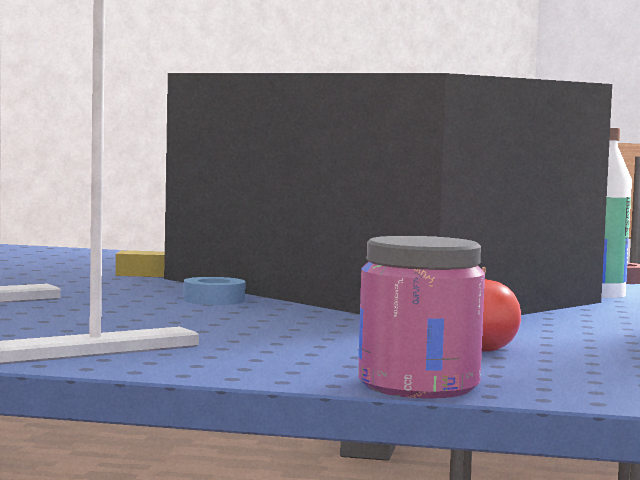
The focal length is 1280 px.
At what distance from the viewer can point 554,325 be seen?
114.6 cm

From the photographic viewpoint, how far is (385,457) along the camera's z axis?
334.6 centimetres

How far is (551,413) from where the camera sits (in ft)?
2.657

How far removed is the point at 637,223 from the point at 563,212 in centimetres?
185.4

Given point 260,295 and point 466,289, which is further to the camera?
point 260,295

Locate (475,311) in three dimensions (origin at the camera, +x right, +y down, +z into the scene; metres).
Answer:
(0.102, 0.047, 0.841)

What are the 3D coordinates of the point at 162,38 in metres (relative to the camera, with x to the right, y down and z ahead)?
(-0.585, -0.748, 4.754)

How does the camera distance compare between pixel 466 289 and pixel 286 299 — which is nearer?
pixel 466 289

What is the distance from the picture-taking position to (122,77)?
184.11 inches

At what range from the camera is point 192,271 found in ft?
4.410

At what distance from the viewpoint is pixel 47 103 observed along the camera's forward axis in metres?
4.521

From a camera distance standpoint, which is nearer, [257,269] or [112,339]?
[112,339]

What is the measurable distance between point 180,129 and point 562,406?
25.34 inches

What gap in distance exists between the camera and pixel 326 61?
5.185 metres

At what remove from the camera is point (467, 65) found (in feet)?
18.422

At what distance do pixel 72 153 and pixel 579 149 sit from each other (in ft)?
11.633

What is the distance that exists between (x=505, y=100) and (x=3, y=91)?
3.528m

